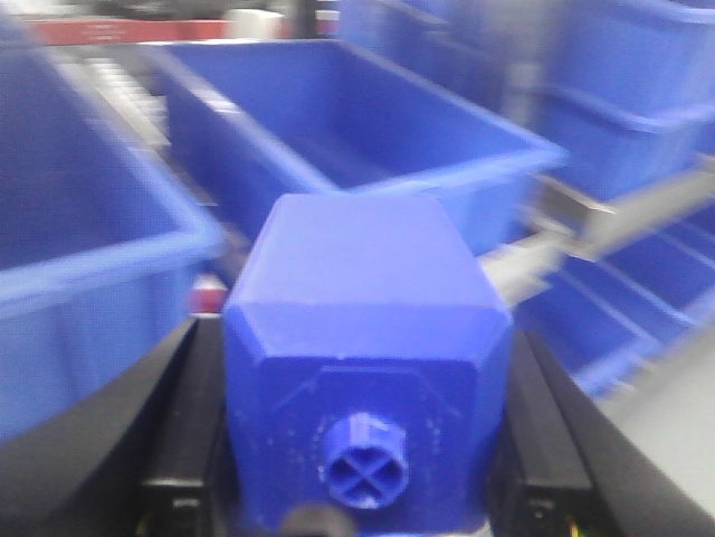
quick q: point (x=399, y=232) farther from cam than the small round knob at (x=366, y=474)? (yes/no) yes
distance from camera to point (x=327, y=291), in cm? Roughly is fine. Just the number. 9
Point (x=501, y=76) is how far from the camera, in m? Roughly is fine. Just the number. 0.87
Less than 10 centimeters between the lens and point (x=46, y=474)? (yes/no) yes
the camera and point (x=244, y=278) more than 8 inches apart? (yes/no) no
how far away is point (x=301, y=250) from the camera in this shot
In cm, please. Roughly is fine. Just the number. 10
